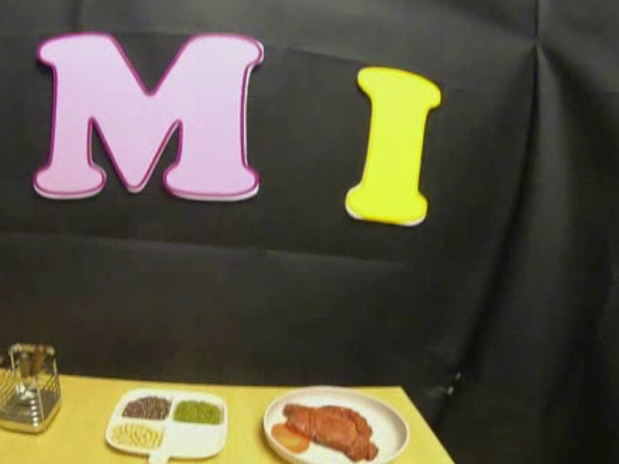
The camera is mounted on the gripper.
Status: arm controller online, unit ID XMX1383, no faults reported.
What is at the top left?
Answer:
A pink letter M
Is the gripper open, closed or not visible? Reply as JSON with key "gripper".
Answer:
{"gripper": "not visible"}
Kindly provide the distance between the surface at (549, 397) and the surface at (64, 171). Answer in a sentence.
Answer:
I'd say 1023mm.
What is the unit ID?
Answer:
The unit ID is XMX1383.
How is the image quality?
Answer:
The image is somewhat soft and low in resolution, but the main objects are clear.
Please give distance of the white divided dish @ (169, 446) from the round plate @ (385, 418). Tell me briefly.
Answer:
About 311mm, straight-line.
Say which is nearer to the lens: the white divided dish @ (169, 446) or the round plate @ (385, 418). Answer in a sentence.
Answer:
Pretty sure it's the white divided dish.
